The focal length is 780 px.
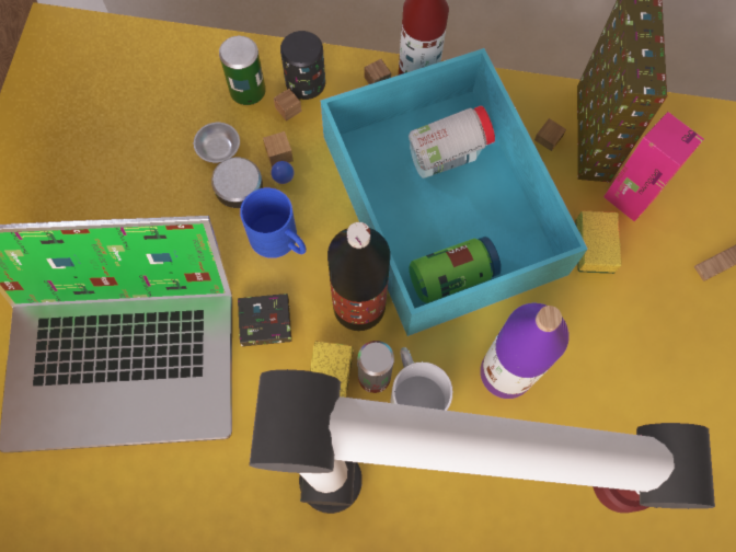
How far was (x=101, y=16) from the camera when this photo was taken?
149.5 cm

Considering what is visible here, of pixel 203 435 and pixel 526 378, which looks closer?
pixel 526 378

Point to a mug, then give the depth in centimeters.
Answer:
[421, 384], 125.5 centimeters

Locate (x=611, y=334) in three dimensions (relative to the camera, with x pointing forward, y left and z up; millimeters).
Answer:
(1291, -408, -98)

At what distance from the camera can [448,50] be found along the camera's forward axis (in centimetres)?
182.6

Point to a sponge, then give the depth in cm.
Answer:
(599, 241), 130.5 cm

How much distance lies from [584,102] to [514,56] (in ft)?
1.530

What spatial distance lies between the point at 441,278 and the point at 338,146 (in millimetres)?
276

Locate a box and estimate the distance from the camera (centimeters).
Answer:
[264, 320], 126.6 centimeters

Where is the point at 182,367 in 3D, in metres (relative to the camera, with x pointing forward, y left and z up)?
(1.254, 0.296, -0.146)

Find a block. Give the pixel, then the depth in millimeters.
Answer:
[550, 135], 1393 millimeters

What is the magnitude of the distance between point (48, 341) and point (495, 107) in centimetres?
84.2

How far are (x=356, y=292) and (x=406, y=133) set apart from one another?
428 millimetres

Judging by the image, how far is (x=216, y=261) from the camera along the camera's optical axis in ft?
3.953

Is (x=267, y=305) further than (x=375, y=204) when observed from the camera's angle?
No

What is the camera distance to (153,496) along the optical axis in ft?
3.931

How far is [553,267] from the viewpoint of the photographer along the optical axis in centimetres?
123.9

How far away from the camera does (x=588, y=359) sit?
127.6 centimetres

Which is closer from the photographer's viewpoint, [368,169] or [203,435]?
[203,435]

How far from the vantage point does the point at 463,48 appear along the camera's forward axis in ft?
5.935

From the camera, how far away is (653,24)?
3.831ft
